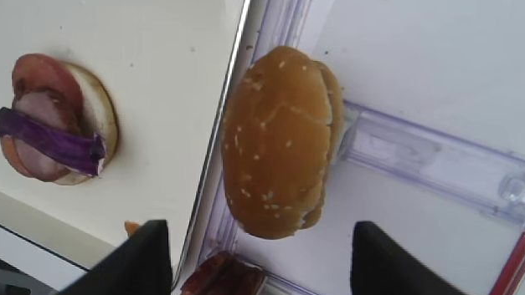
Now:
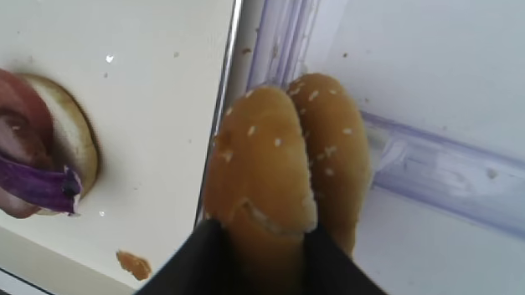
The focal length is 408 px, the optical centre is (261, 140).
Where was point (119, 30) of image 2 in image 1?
[146, 28]
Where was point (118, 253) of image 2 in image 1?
[126, 223]
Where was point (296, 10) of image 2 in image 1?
[290, 16]
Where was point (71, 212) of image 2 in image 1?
[95, 174]
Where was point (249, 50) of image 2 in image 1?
[251, 47]
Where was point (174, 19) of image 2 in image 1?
[193, 20]
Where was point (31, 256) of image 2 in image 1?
[46, 227]
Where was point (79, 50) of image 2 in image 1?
[111, 44]
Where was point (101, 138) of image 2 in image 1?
[122, 119]
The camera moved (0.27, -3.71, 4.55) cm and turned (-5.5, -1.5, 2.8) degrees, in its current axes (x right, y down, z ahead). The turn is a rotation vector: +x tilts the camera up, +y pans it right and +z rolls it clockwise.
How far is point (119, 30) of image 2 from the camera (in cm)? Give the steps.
Match in image 1: (146, 28)
Lens distortion: small
Without the rotation = (146, 28) rotated by (5.5, 1.5, -2.8) degrees = (148, -9)
Shift in y = -9 - 30 = -39 px
Pixels from centre = -9 - 140 = -149 px
Depth = (focal length * move down - pixels from centre * move ahead) / shift = (408 * (-3.71) - (-149) * 4.55) / (-39) = (-1513.68 - (-677.95)) / (-39) = -835.73 / (-39) = 21.4 cm
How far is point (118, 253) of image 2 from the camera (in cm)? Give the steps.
Match in image 1: (126, 223)
Lens distortion: small
Without the rotation = (126, 223) rotated by (5.5, 1.5, -2.8) degrees = (143, 188)
Shift in y = 188 - 253 = -65 px
Pixels from centre = 188 - 140 = 48 px
Depth = (focal length * move down - pixels from centre * move ahead) / shift = (408 * (-3.71) - 48 * 4.55) / (-65) = (-1513.68 - 218.4) / (-65) = -1732.08 / (-65) = 26.6 cm
